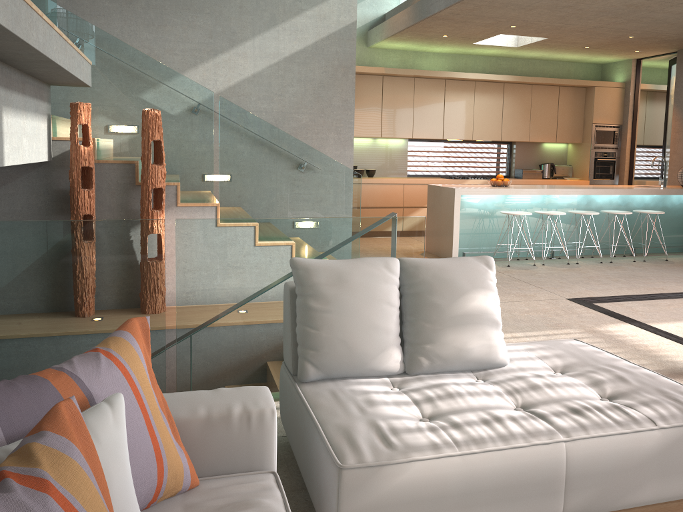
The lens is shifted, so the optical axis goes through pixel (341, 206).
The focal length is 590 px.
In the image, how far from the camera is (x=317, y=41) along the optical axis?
645 centimetres

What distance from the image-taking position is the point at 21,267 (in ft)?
8.93

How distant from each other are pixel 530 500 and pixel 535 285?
4.29 metres

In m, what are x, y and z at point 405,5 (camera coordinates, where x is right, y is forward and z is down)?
(0.93, 8.55, -2.92)

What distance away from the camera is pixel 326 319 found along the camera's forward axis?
238 cm

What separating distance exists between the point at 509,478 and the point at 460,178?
7902 mm

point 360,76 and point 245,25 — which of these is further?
point 360,76

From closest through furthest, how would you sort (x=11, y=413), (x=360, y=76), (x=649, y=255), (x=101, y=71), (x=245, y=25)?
(x=11, y=413) → (x=101, y=71) → (x=245, y=25) → (x=649, y=255) → (x=360, y=76)

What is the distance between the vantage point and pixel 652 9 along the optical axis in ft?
21.4

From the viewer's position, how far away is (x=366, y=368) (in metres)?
2.42

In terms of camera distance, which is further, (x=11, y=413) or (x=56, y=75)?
(x=56, y=75)

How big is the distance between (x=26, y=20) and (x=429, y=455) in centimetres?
241

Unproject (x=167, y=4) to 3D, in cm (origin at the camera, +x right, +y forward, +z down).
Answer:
(-178, 600, -206)

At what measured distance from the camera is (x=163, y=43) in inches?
237

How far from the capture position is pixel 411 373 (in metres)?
2.50

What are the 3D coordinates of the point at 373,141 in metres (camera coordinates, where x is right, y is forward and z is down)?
(0.51, 9.53, -1.05)

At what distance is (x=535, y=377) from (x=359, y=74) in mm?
7080

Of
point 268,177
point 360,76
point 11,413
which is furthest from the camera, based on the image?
point 360,76

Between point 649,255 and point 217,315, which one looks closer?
point 217,315

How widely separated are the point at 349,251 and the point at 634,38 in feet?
22.6

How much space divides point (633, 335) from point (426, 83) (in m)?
5.71

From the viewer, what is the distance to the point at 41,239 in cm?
273

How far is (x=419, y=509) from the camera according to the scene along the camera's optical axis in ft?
5.97
